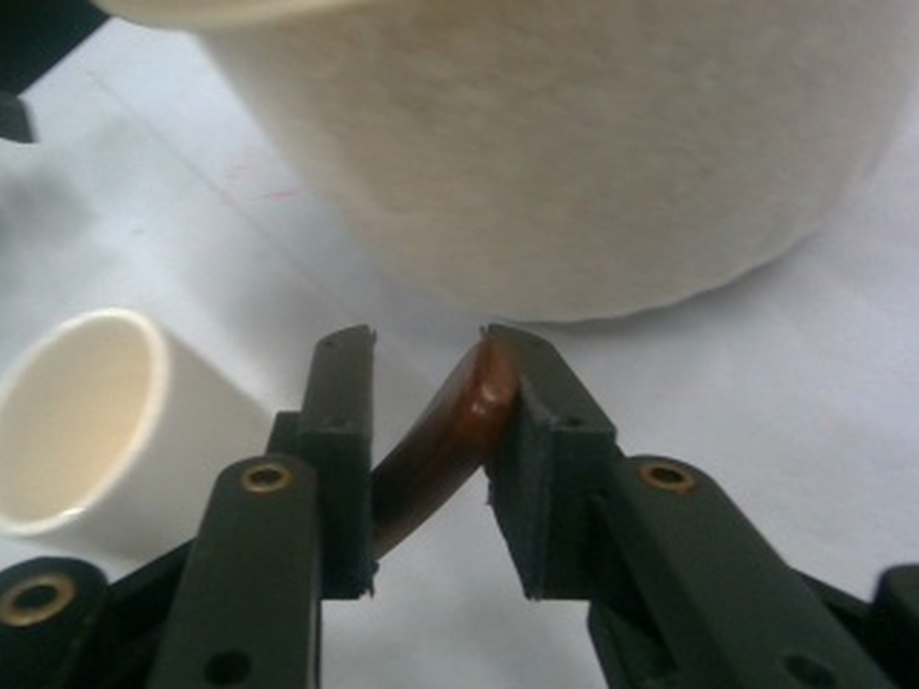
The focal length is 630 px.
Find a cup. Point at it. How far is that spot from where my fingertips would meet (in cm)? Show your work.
Where the fingertips would meet: pixel (421, 380), depth ~ 11.2 cm
Cup: pixel (113, 429), depth ~ 19.8 cm
Ahead = object depth - fingertip depth = 19.8 - 11.2 = 8.6 cm
Right of the fingertips ~ -9.1 cm
Down from the fingertips ~ 2.1 cm
Straight-line distance = sqrt(ahead**2 + right**2 + down**2) = sqrt(8.6**2 + (-9.1)**2 + 2.1**2) = 12.7 cm
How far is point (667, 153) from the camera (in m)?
0.112
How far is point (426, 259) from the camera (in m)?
0.159
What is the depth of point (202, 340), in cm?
25.6
